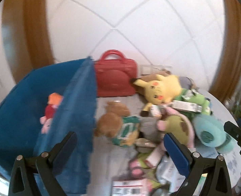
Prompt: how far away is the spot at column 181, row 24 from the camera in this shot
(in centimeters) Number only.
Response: 50.1

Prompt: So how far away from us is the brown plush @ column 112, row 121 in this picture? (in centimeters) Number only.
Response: 42.3

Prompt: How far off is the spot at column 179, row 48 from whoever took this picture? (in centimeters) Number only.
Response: 62.1

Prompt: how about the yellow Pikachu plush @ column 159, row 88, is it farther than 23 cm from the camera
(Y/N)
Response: Y

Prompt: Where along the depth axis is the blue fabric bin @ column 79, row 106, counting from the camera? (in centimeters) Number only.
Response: 26.4

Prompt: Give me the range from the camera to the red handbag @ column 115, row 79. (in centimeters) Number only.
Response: 59.0

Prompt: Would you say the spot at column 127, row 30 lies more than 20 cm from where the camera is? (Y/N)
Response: Y

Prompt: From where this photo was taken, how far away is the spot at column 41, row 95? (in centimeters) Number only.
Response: 52.7

